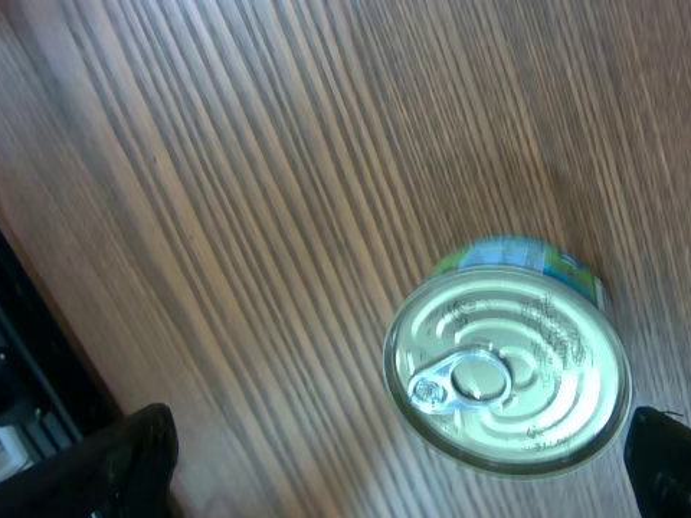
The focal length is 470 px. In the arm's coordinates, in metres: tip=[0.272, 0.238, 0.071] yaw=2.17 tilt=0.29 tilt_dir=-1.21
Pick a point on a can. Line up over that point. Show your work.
Can: pixel (507, 367)
Where the gripper would land: (447, 318)
Gap right in the picture ≈ 0.020 m
Gap up in the picture ≈ -0.012 m
Picture right, in the arm's axes = (cos(yaw), sin(yaw)) = (cos(2.17), sin(2.17)) = (-0.564, 0.826)
Picture up, in the arm's axes = (-sin(yaw), cos(yaw)) = (-0.826, -0.564)
Move = gap right × picture right + gap up × picture up = 0.020 × (-0.564, 0.826) + (-0.012) × (-0.826, -0.564) = (-0.001, 0.023) m
Target = tip + move = (0.272, 0.238) + (-0.001, 0.023) = (0.271, 0.261) m
Distance to move = √((-0.001)² + 0.023²) = 0.023 m
Lined up already (within 0.02 m)? 0.023 ≥ 0.02, so no
